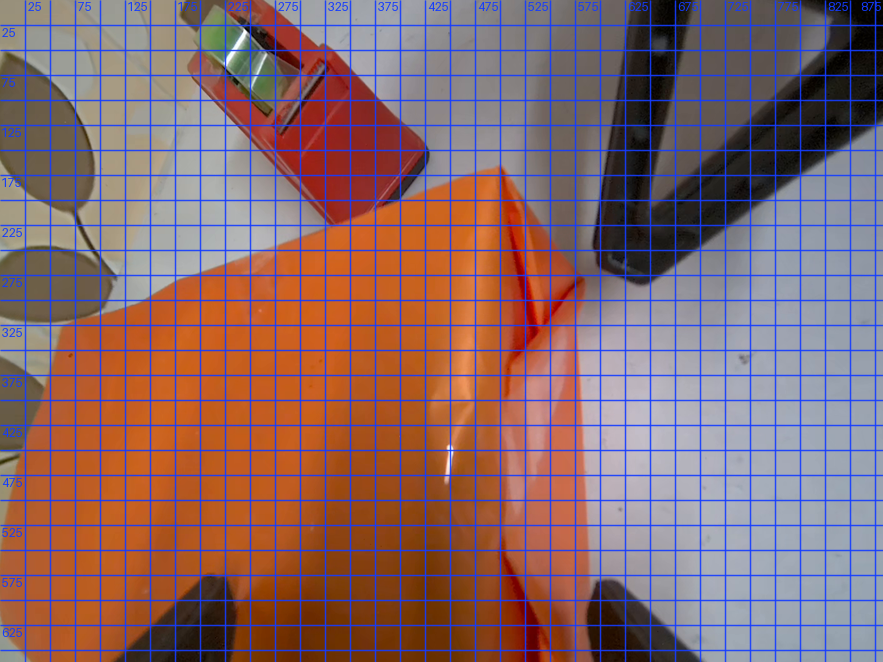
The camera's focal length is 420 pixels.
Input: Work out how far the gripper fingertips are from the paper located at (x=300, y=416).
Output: approximately 0.049 meters
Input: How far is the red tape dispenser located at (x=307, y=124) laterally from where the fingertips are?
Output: left: 0.042 meters
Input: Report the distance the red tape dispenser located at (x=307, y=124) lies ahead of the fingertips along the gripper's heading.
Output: approximately 0.142 meters
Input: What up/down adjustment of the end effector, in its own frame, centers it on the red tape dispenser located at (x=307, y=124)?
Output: up: 0.095 meters
